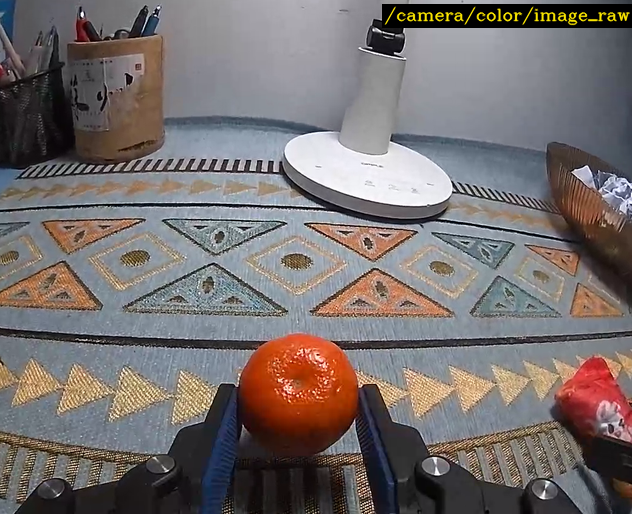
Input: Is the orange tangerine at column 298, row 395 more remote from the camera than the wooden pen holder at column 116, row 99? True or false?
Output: false
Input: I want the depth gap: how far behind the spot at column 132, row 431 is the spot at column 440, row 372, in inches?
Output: 2.0
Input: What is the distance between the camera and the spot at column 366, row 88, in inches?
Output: 12.5
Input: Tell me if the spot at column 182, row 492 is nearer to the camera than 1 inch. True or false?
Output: false
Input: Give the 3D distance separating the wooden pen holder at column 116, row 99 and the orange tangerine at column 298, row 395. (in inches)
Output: 12.1
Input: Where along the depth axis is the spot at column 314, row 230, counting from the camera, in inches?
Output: 10.3
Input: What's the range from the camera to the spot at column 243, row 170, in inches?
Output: 12.8
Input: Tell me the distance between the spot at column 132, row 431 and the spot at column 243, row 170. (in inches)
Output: 9.7
